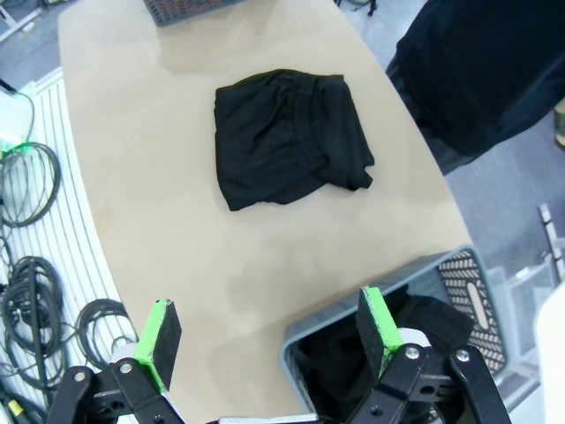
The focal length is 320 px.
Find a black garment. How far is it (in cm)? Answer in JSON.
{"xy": [289, 132], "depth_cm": 48.5}
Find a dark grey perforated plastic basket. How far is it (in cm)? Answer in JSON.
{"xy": [168, 12], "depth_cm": 51.5}
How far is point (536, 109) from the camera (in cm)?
43.6
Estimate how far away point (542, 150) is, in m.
1.533
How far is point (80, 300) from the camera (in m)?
0.612
